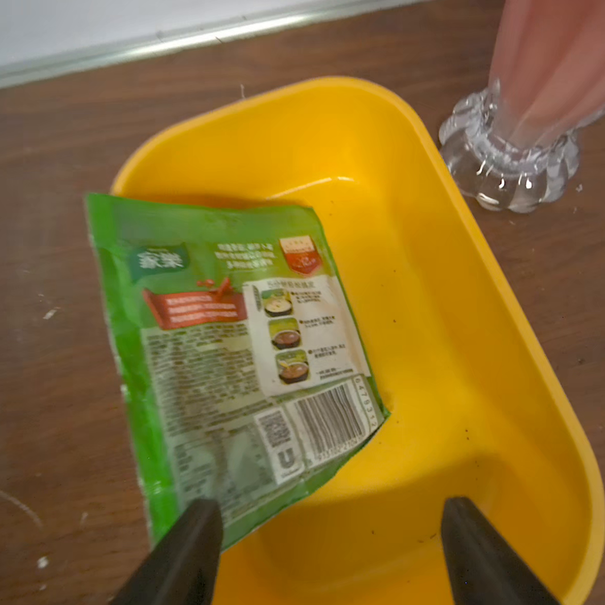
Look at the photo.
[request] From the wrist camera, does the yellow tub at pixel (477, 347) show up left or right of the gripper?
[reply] right
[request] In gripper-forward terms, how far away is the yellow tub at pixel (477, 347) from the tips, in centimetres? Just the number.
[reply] 9.7
